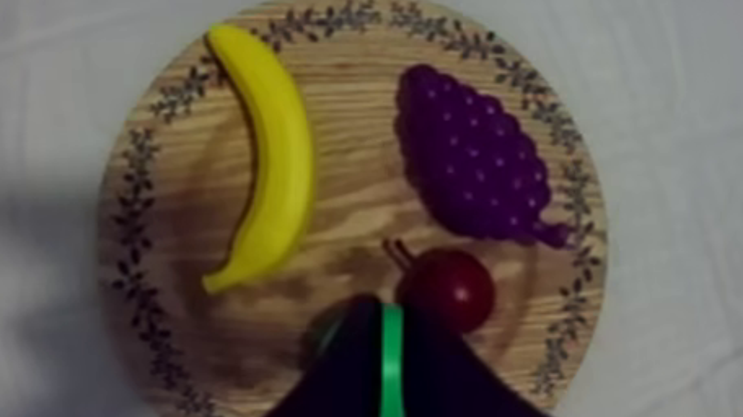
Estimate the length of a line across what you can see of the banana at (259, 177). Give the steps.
True size: about 13.8 cm
Edges: (258, 277), (262, 42)
Apparent size = sqrt((262 - 258)^2 + (277 - 42)^2) = 235 px
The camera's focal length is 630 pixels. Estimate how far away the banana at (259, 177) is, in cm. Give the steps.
Depth = focal length * true size / apparent size = 630 * 13.8 / 235 = 37.0 cm
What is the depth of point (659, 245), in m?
0.436
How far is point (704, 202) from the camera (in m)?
0.450
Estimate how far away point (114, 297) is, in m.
0.351
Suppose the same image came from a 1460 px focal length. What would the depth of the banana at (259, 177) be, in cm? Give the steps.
Depth = focal length * true size / apparent size = 1460 * 13.8 / 235 = 85.7 cm
